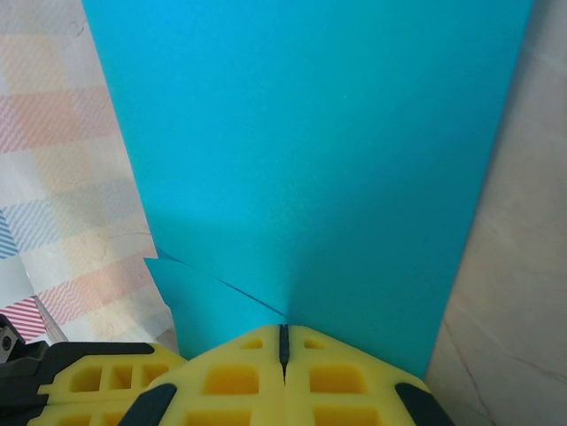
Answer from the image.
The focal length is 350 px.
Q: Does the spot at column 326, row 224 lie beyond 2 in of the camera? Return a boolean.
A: true
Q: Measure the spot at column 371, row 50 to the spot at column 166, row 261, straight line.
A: ~4 in
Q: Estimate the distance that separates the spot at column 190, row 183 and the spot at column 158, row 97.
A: ~1 in
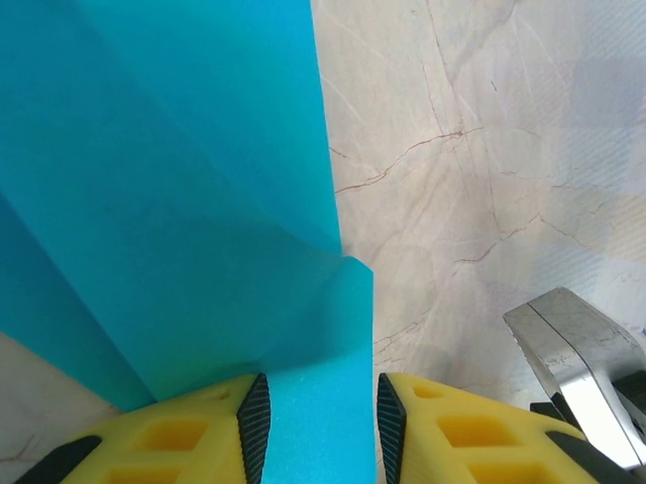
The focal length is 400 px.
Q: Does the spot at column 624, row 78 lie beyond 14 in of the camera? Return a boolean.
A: false
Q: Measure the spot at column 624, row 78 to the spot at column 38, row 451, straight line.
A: ~11 in
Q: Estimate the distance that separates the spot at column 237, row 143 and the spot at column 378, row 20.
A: ~2 in
